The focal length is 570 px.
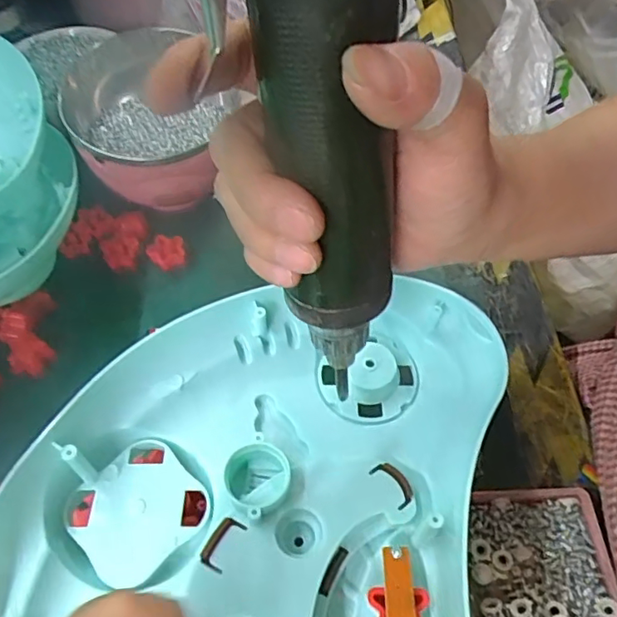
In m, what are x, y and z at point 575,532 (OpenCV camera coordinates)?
(0.138, 0.116, 0.292)

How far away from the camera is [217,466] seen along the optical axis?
0.904 ft

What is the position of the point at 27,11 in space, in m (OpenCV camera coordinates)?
(-0.284, -0.300, 0.572)

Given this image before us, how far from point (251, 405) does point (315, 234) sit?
14.9 centimetres

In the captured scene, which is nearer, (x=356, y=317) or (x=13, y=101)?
(x=356, y=317)

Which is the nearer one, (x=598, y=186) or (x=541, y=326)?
(x=598, y=186)

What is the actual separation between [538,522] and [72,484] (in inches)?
9.26

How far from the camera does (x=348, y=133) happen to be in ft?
0.524

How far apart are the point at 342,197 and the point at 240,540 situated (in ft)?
0.536

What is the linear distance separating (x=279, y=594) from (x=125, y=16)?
20.81 inches

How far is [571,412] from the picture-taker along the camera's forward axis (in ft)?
1.124

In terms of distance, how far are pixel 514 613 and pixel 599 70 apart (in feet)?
3.776

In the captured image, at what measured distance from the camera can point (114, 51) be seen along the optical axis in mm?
418

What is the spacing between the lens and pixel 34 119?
0.393m

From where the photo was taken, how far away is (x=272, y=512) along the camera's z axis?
0.258m

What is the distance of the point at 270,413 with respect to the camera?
29.6cm

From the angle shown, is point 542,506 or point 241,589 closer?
point 241,589

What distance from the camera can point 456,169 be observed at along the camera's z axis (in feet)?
0.588

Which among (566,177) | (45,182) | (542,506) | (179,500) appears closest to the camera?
(566,177)

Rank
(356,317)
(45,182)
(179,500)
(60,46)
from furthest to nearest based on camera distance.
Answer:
(60,46), (45,182), (179,500), (356,317)

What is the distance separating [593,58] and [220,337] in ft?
3.725

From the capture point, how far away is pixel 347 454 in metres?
0.278

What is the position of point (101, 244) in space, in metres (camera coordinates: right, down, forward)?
(-0.151, -0.047, 0.412)
